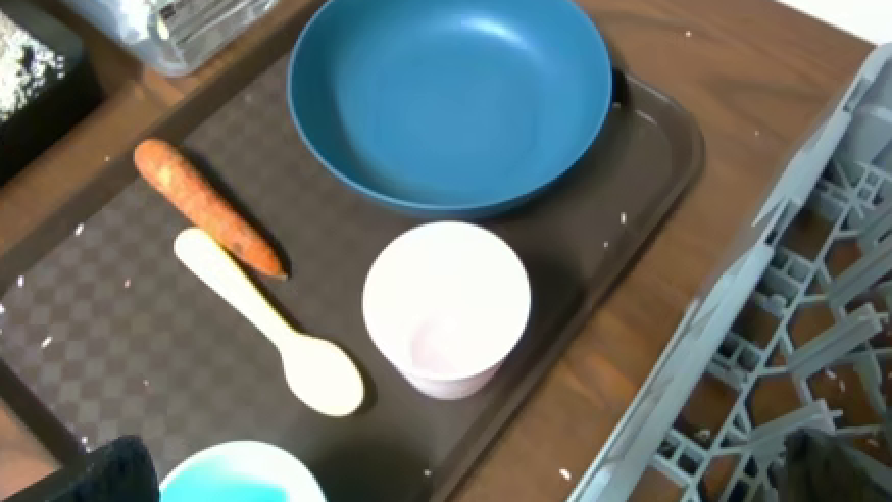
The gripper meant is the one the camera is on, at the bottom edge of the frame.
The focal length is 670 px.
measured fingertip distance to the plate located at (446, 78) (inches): 15.8
